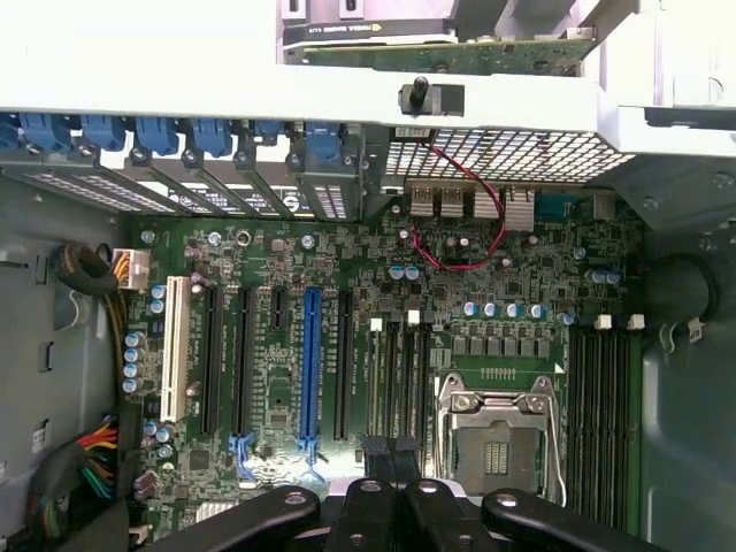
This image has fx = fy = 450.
Is the surface at (x=367, y=262) nearer to the point the photo was taken from than the surface at (x=346, y=528)? (Y/N)
=> N.
Is the camera closer to the surface at (x=313, y=242) than to the surface at (x=550, y=140)? (Y/N)
=> N.
Give me the range from the camera to the surface at (x=71, y=144). In centimetres, please. Roughly is fine.
=> 17
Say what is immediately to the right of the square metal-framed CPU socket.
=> a row of long black slots
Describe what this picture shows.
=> A black gripper reaches over the inside of an open computer case, where a green motherboard with expansion slots, memory slots and a CPU socket is visible.
Checking: how far is the CPU socket at (x=497, y=442) from my camera right now in centimetres? Roughly is fine.
=> 28
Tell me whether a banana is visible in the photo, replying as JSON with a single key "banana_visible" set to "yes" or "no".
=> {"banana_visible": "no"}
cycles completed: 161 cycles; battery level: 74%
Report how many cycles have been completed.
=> 161 cycles
